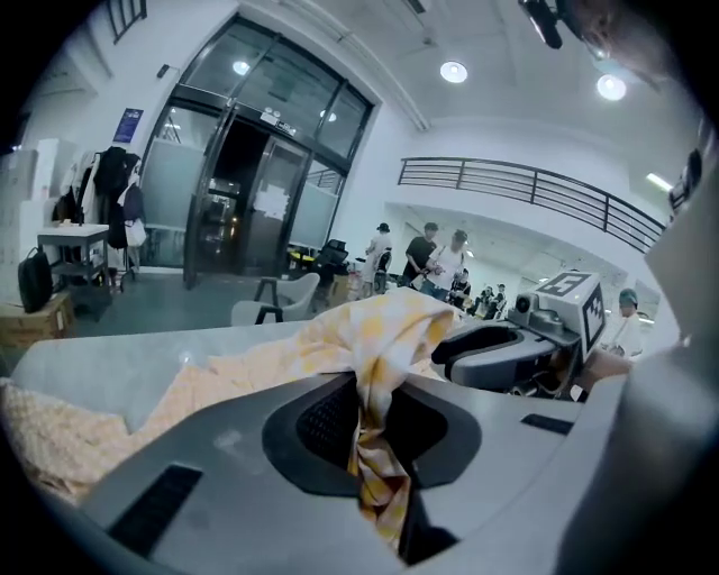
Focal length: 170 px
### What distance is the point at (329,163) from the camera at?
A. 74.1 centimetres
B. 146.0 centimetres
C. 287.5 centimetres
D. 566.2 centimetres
C. 287.5 centimetres

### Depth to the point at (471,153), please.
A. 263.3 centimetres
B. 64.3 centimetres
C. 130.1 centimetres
A. 263.3 centimetres

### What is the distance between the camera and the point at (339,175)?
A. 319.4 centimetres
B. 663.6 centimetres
A. 319.4 centimetres

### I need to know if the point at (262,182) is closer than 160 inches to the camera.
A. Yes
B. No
A. Yes

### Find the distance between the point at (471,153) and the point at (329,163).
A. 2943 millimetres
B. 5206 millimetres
A. 2943 millimetres

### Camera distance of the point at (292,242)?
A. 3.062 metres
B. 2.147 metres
A. 3.062 metres

